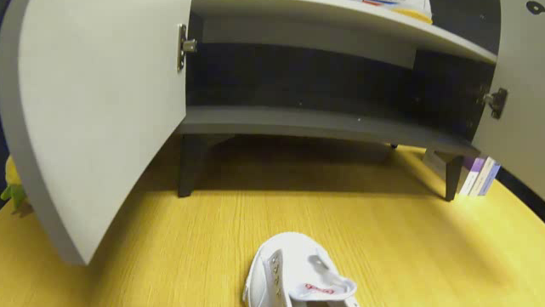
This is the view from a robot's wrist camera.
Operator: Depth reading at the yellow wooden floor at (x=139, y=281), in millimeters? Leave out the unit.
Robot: 215
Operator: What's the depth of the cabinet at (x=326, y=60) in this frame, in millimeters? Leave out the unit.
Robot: 568
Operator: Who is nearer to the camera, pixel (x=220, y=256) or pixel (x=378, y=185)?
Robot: pixel (x=220, y=256)
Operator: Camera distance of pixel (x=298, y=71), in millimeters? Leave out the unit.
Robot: 569
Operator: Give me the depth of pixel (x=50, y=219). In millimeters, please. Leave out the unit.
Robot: 82
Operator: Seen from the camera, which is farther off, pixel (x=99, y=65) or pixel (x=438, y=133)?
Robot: pixel (x=438, y=133)
